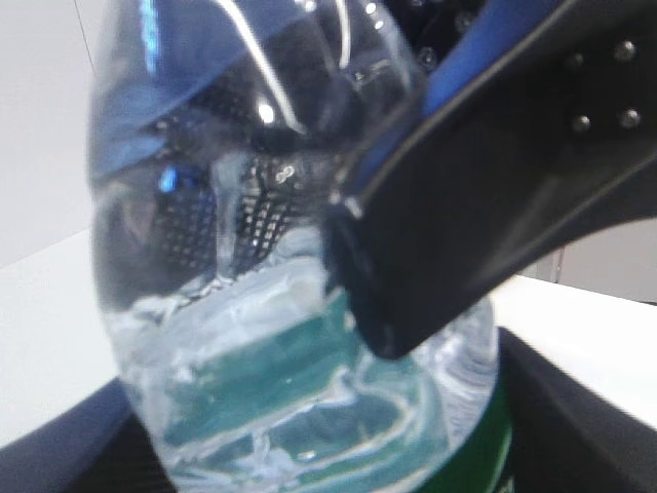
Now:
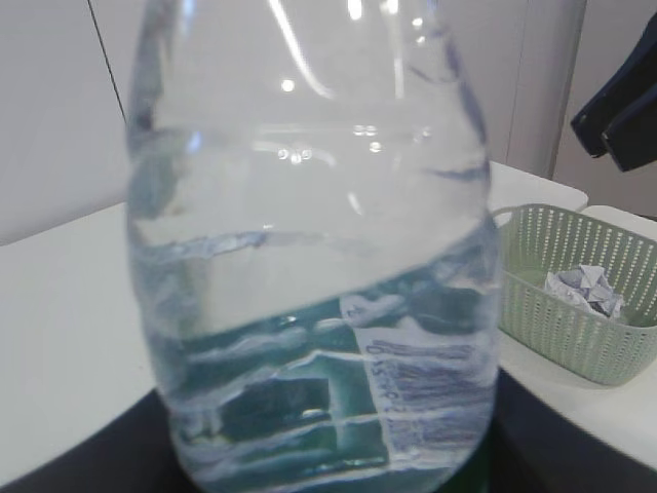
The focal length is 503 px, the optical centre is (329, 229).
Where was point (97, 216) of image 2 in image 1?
out of view
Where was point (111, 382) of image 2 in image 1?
out of view
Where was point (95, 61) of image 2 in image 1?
out of view
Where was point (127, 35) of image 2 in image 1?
out of view
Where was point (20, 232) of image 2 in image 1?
out of view
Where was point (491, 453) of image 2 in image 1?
on the gripper
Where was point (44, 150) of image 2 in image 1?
out of view
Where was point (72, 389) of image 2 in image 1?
out of view
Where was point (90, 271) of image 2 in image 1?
out of view
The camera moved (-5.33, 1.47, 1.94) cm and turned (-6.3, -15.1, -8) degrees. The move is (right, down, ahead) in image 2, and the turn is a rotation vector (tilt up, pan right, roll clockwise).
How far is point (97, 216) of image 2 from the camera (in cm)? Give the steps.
Same point in image 1: out of view, so can't triangulate
Depth ≈ 88.4 cm
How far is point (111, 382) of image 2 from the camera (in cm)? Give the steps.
Same point in image 1: out of view, so can't triangulate
Depth ≈ 56.0 cm
